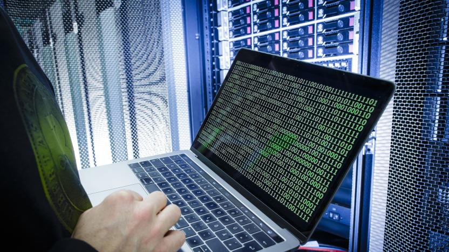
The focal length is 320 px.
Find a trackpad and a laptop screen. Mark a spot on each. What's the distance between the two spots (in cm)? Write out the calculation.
Trackpad: at (105, 193), depth ≈ 46.0 cm
Laptop screen: at (290, 130), depth ≈ 40.4 cm
Gap across the image ≈ 26.9 cm
Depth gap = 46.0 - 40.4 = 5.6 cm
Total distance = √(gap across the image² + depth gap²) = √(26.9² + 5.6²) = 27.5 cm
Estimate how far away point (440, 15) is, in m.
0.32
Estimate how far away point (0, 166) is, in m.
0.25
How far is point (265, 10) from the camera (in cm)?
52.8
